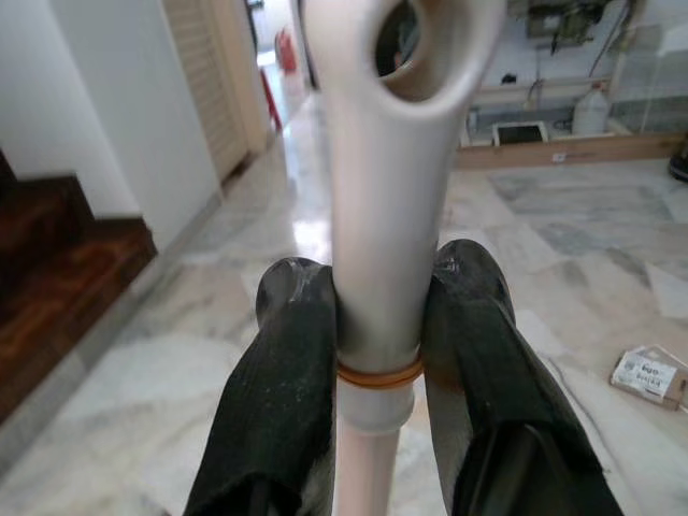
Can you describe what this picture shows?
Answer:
A gripper with two black fingers holds a white pole with a hole at its top, above a shiny marble-look floor in a room with steps on the left and a doorway behind.
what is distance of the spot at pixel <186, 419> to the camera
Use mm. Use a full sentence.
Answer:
Along the camera's viewing axis, the spot at pixel <186, 419> is 1035 mm out.
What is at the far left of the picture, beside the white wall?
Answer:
It is a set of dark reddish-brown steps.
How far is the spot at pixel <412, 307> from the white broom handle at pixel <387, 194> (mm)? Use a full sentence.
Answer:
The straight-line distance between the spot at pixel <412, 307> and the white broom handle at pixel <387, 194> is 27 mm.
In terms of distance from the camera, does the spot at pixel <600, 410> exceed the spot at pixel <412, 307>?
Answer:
yes
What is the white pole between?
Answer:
The two black gripper fingers
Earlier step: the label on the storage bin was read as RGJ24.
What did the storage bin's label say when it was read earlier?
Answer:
RGJ24
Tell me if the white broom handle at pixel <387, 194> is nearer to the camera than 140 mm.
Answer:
yes
